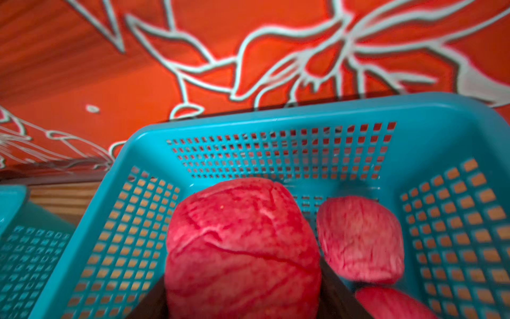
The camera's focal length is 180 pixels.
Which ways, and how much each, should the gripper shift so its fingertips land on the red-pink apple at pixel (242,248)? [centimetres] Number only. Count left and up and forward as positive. 0.3, 3.4, -2.1
